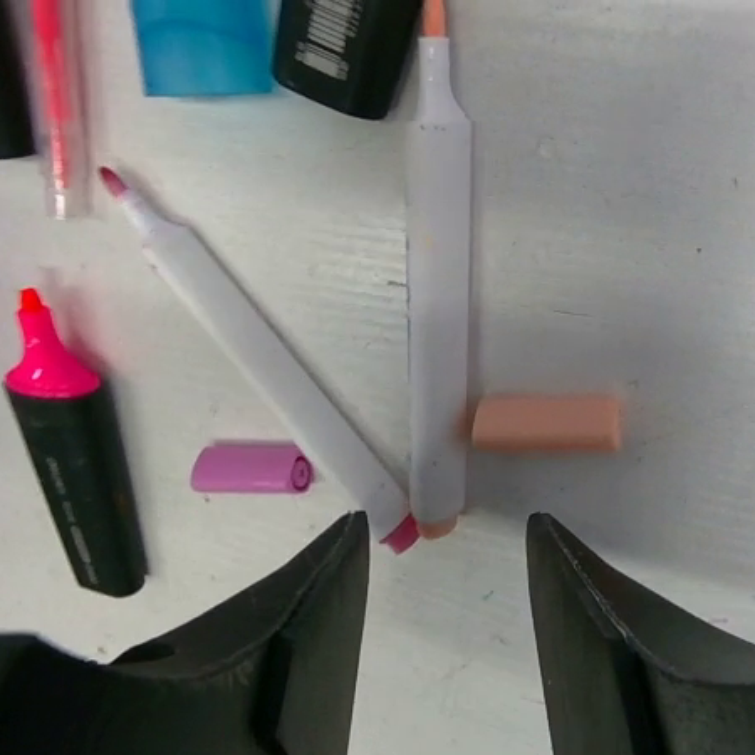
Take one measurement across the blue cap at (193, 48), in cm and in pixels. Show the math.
Actual size ≈ 2.6 cm
Edge pixels: (138, 48), (270, 48)
Apparent size = 270 - 138 = 132 px
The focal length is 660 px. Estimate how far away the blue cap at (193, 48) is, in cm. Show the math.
Depth = focal length × actual size / apparent size = 660 × 2.6 / 132 = 13.0 cm
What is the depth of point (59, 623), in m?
0.24
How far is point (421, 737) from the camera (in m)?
0.21
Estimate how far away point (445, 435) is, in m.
0.15
